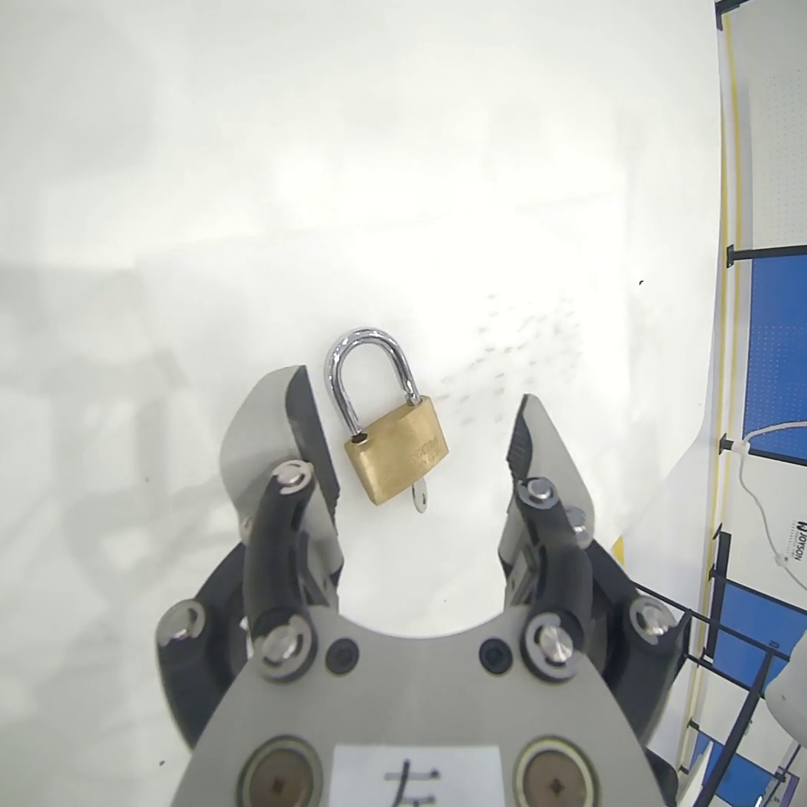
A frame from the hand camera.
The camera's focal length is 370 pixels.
Query: Give me the width of the brass padlock, please. In cm, please. Roughly is fine.
Result: 4 centimeters or so.
Query: Looking at this photo, what's the depth of the brass padlock? In cm, please. Roughly is fine.
Result: I'd estimate 17 centimeters.
